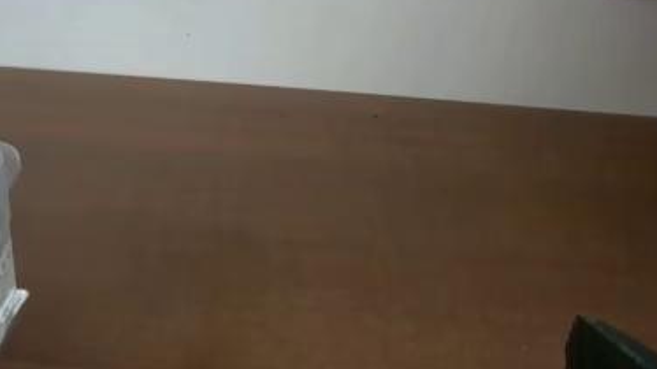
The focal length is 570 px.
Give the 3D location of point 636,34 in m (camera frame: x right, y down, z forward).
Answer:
(0.312, -0.155, 0.624)

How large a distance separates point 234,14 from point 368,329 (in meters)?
0.369

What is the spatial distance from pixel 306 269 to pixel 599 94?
0.443 m

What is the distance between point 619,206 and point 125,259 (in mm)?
394

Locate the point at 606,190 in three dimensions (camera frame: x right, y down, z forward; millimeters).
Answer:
(234, 4, 523)

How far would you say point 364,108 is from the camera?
0.603m

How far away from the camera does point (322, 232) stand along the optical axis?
0.411 meters

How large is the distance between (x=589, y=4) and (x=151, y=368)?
544 millimetres

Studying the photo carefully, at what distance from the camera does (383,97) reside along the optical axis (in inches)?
25.06

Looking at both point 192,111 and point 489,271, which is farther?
point 192,111

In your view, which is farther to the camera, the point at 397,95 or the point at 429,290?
the point at 397,95

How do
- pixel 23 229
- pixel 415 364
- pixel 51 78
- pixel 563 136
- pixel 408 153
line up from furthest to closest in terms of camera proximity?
pixel 563 136 > pixel 51 78 > pixel 408 153 > pixel 23 229 > pixel 415 364

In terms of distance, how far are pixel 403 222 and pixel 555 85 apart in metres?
0.312

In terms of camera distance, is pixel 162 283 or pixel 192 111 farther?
pixel 192 111

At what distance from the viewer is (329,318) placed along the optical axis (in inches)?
13.49

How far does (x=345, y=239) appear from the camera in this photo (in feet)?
1.343

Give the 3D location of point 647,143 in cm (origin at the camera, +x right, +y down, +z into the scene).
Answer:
(31.5, -4.3, 61.8)

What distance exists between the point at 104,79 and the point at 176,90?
3.19 inches

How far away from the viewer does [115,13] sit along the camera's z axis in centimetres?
56.2

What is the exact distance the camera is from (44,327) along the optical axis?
0.986 feet

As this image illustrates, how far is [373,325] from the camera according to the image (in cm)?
34.5

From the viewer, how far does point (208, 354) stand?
306mm

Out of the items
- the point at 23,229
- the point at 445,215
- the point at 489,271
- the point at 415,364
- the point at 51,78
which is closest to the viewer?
the point at 415,364
